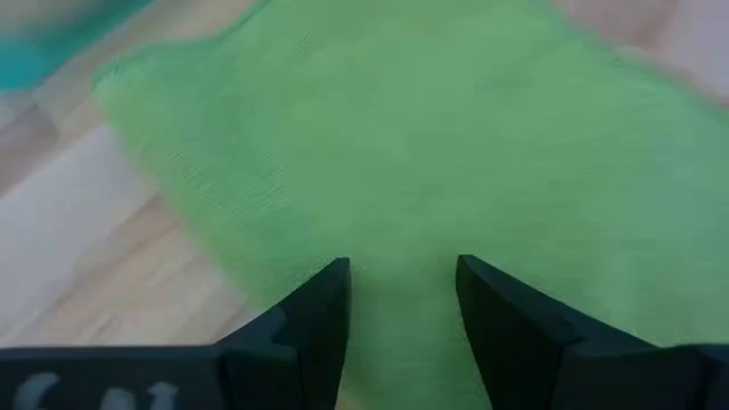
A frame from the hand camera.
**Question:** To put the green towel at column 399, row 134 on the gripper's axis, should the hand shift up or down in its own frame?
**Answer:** Up.

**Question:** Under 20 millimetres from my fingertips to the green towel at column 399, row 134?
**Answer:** No.

